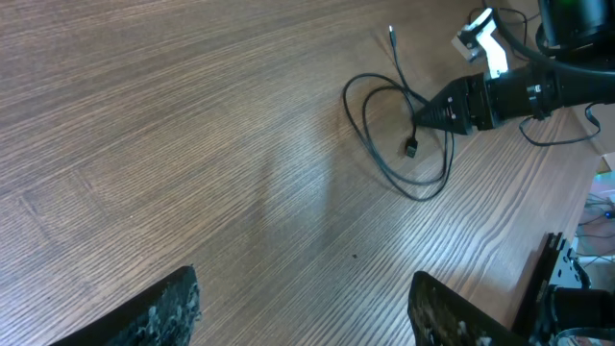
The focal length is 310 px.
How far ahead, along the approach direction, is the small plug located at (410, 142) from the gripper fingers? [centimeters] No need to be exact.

About 33 cm along the axis.

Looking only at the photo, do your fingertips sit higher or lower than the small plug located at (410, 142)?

The fingertips are lower in the photo.

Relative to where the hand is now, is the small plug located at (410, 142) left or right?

Right, as far as I can tell.

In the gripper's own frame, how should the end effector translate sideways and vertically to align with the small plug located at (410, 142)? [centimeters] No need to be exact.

It's 14 cm right and 8 cm down.

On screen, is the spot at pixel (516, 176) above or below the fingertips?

In the picture, the spot at pixel (516, 176) is above the fingertips.

